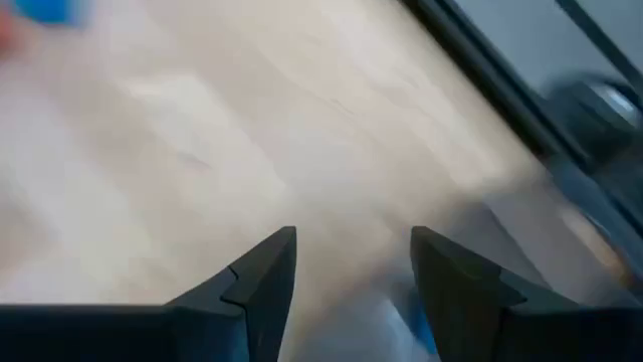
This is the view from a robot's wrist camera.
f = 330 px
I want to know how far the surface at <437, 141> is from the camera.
24.2 centimetres.

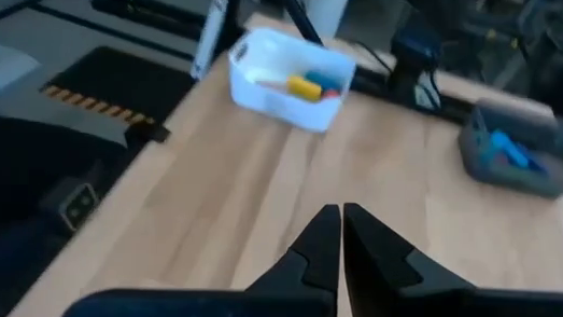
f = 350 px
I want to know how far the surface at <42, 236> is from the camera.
39.7 centimetres.

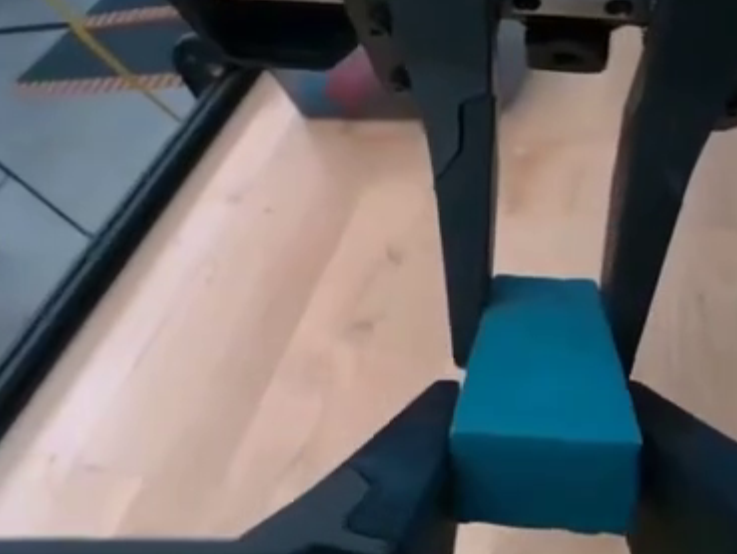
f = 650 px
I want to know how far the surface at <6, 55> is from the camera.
361.3 centimetres.

